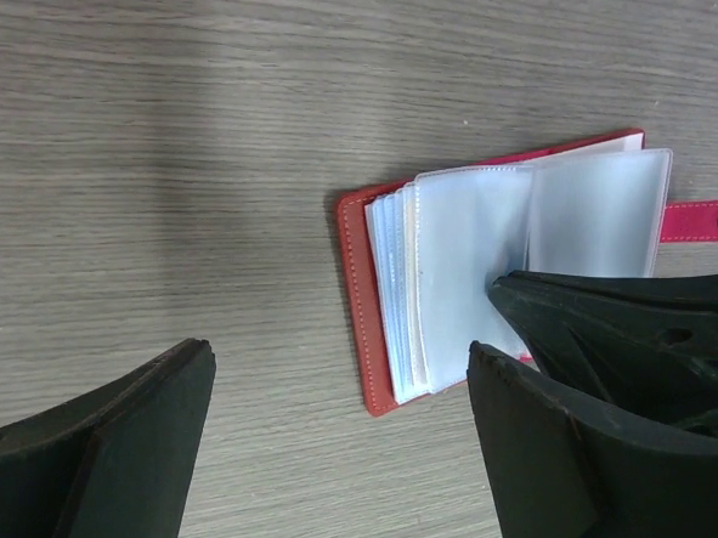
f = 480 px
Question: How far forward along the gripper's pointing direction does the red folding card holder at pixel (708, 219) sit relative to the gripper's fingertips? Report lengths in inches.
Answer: Still 3.7 in.

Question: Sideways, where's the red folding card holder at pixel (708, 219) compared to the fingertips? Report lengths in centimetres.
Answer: Approximately 18.1 cm to the right.

